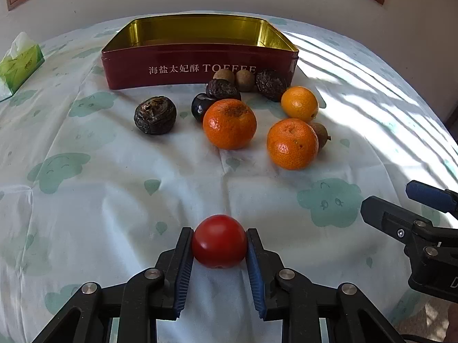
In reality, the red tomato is 2.8 cm wide.
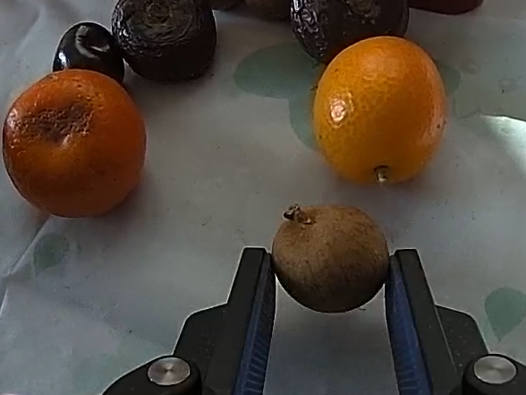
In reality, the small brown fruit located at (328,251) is 2.4 cm wide.
